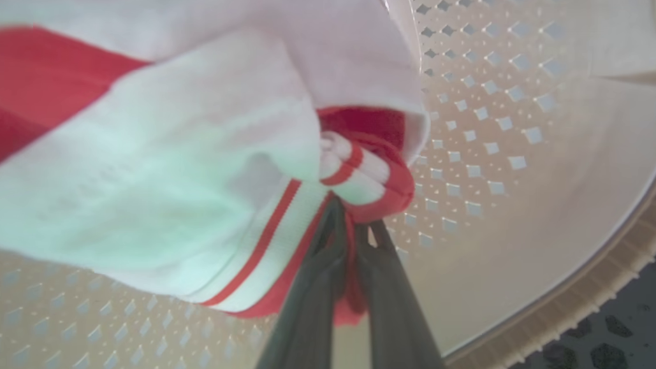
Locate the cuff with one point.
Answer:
(359, 171)

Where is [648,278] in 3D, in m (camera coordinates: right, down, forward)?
(0.290, 0.086, 0.251)

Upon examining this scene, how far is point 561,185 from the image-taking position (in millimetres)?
130

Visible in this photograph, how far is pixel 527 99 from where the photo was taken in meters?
0.146

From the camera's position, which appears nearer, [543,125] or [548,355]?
[543,125]

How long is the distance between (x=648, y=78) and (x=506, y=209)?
0.240ft

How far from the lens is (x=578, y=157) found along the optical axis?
0.413 feet

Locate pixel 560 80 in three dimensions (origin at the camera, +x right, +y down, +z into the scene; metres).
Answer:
(0.104, -0.047, 0.130)

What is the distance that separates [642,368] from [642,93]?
24.7cm

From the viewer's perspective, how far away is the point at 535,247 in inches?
4.96

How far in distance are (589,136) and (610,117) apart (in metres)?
0.011

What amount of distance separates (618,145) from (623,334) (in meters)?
0.229

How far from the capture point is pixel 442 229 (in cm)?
15.6

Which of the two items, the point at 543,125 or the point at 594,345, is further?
the point at 594,345

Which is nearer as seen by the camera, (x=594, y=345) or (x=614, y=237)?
(x=614, y=237)

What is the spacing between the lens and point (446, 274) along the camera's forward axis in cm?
13.8

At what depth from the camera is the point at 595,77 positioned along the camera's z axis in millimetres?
117

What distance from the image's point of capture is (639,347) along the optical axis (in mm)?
222
